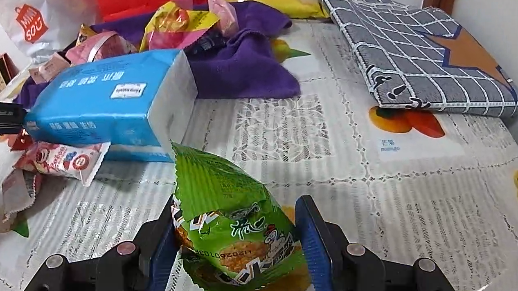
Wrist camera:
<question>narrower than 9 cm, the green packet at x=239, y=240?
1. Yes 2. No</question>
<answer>1</answer>
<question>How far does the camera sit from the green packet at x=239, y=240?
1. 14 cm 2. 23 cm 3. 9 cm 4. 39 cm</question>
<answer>3</answer>
